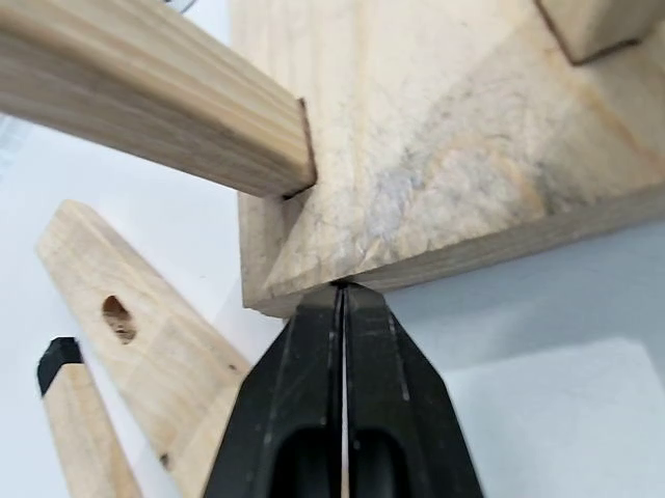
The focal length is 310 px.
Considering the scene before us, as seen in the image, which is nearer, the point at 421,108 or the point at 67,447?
the point at 421,108

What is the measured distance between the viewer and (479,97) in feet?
0.244

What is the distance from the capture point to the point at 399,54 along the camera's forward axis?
0.089m

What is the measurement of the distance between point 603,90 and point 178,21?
0.299 feet

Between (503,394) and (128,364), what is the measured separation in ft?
0.467

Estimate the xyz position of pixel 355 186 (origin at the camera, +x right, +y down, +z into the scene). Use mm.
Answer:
(5, -24, 88)

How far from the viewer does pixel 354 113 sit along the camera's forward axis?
3.65 inches

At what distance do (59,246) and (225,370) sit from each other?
156 mm

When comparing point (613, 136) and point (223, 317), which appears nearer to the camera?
point (613, 136)

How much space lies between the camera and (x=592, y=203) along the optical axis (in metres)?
0.061

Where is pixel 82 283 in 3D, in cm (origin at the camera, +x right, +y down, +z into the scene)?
(-13.4, 0.6, 16.5)

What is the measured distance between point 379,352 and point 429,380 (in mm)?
11

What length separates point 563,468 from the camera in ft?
0.252

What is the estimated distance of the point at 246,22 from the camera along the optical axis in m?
0.136

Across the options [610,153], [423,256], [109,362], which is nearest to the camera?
[610,153]

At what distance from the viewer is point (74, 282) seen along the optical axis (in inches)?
6.65

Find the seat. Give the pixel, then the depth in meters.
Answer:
(436, 155), 0.077 meters

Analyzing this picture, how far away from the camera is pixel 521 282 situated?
90mm
